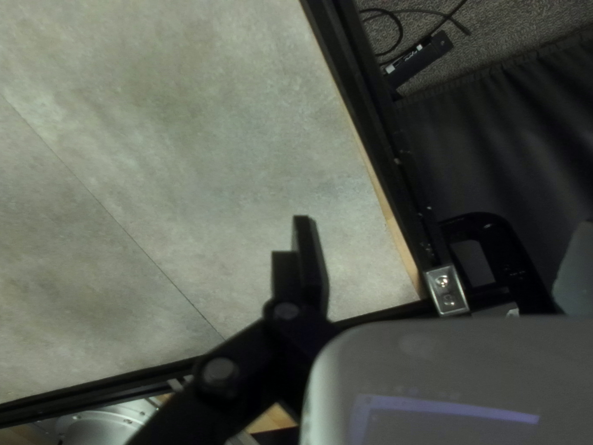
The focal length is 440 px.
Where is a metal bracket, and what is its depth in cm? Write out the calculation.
Pixel: (448, 297)
Edges: (431, 297), (461, 286)
Apparent span = √((461 - 431)² + (297 - 286)²) = 32 px
Physical span ≈ 2.0 cm
Depth = focal length × physical span / apparent span = 440 × 2.0 / 32 = 27.5 cm
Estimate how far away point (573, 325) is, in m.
0.080
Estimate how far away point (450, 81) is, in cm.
99.4
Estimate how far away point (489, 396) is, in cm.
6.8
